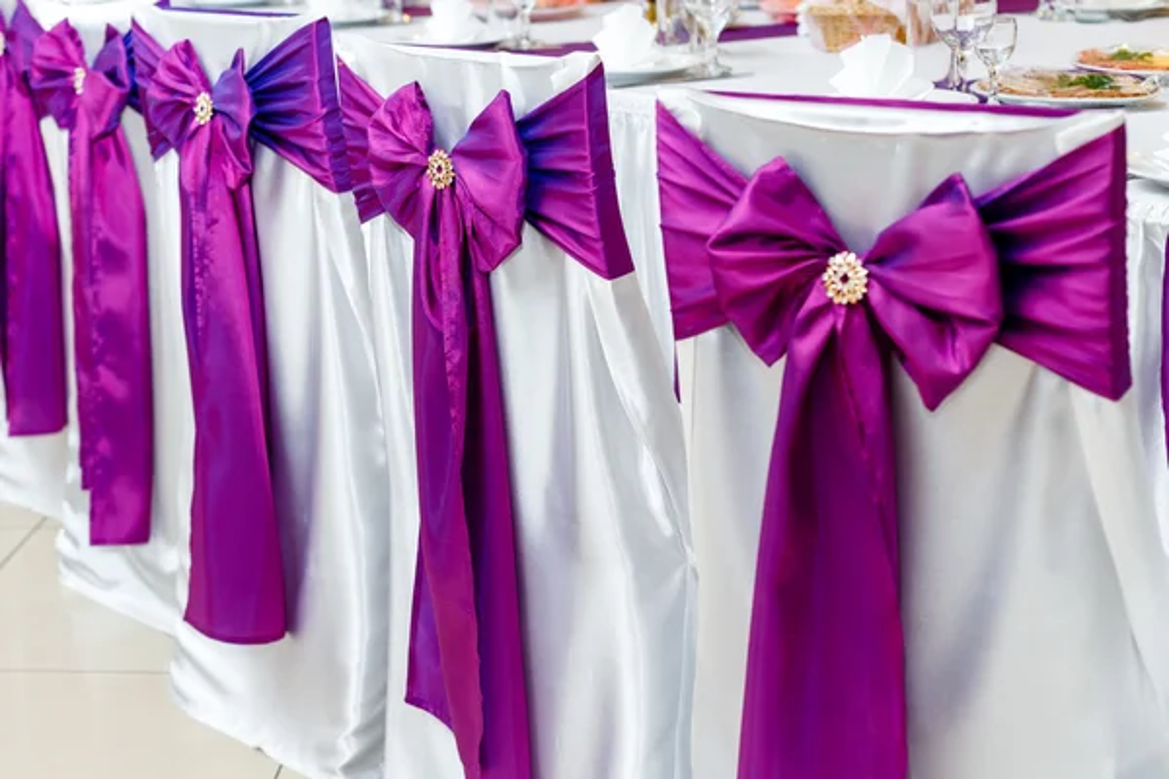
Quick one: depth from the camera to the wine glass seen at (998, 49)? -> Maybe 124.1 in.
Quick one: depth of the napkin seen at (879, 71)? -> Maybe 117.4 in.
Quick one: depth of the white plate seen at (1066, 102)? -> Maybe 120.1 in.
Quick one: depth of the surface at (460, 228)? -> Maybe 120.5 in.
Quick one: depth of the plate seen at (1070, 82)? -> Maybe 125.0 in.
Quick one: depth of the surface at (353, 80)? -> Maybe 126.6 in.
